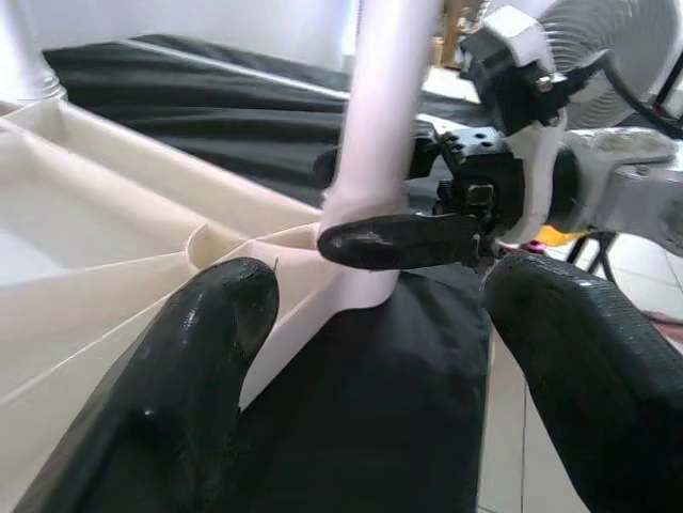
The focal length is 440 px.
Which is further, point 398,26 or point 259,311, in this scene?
point 398,26

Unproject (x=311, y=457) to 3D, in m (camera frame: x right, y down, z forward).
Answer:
(-0.017, 0.101, 0.217)

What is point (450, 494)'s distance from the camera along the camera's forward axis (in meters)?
0.212

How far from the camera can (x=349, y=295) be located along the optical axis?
290 millimetres

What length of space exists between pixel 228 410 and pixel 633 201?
23.3 centimetres

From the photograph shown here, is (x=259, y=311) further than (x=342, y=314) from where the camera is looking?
No

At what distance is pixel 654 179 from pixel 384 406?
185 mm

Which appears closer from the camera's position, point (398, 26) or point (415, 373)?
point (398, 26)

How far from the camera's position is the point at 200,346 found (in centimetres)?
6.5

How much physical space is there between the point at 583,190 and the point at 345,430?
17.9 cm

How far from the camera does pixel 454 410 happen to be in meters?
0.250

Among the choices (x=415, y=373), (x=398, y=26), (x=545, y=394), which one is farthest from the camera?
(x=415, y=373)

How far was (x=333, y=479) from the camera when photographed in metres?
0.209

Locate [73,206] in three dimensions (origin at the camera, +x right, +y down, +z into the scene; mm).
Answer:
(-206, -39, 324)

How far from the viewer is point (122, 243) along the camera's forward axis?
293 millimetres

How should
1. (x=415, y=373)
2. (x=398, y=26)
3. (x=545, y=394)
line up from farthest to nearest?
(x=415, y=373) > (x=398, y=26) > (x=545, y=394)

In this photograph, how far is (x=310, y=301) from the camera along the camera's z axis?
246 millimetres

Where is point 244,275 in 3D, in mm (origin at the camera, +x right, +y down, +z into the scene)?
(-20, 3, 86)

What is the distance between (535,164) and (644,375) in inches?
6.66

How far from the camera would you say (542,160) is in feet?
0.677

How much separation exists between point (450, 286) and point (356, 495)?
0.583 feet

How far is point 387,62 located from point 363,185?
6.1 cm

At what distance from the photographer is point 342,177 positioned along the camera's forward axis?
237 mm
